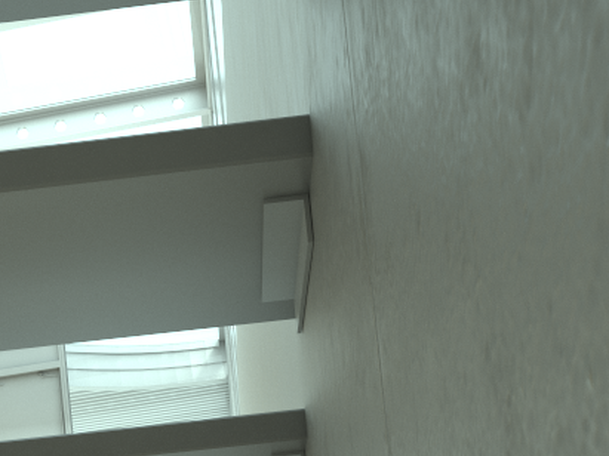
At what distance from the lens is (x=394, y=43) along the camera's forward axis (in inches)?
28.2

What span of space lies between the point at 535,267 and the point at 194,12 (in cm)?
910

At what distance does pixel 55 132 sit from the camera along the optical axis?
1022 centimetres

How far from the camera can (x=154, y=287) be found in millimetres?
1523

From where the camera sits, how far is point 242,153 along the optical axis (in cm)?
125

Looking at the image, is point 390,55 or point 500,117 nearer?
point 500,117

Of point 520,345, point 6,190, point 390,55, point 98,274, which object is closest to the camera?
point 520,345

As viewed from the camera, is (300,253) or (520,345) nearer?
(520,345)

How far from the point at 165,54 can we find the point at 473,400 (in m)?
9.46

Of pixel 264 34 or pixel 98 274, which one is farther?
pixel 264 34

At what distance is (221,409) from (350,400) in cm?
1380

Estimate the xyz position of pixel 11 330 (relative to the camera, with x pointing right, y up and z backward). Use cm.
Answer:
(-36, -12, -160)

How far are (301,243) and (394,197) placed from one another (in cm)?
66

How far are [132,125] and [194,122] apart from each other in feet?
2.74

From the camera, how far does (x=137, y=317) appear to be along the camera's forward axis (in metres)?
1.61

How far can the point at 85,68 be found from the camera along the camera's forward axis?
9.81 meters

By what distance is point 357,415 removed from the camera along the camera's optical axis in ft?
3.31

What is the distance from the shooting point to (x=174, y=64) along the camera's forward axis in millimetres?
10032

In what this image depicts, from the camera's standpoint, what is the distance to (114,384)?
14767mm

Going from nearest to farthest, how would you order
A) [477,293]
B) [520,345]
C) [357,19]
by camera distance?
[520,345] → [477,293] → [357,19]

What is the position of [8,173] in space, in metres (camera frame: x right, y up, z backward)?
(-0.28, 0.05, -1.24)

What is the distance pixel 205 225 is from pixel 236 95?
6.43 feet

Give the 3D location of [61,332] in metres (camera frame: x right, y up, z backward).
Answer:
(-0.31, -0.12, -1.63)
